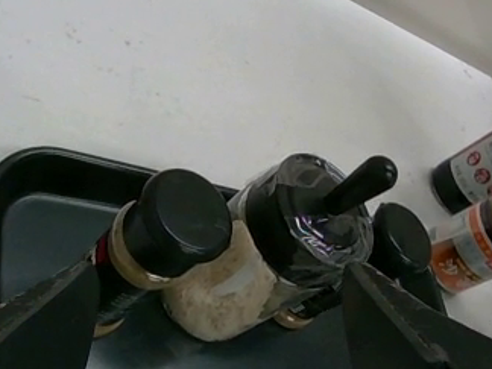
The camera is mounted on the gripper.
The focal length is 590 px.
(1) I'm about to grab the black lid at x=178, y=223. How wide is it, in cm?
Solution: roughly 4 cm
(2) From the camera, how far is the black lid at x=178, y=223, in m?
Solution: roughly 0.23 m
